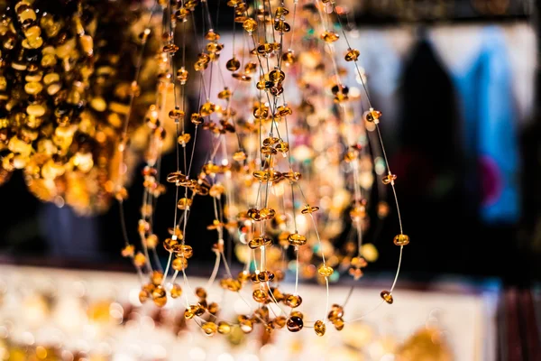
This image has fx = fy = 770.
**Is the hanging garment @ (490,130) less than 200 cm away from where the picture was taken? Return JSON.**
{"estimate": false}

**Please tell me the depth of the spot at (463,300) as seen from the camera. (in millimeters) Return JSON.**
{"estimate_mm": 2290}

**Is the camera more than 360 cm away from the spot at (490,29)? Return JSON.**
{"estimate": false}

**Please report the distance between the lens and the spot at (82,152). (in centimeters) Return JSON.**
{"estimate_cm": 176.5}

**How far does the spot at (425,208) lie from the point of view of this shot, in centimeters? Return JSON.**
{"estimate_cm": 295.7}

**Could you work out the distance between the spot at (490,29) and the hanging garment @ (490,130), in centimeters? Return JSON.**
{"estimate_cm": 37.5}

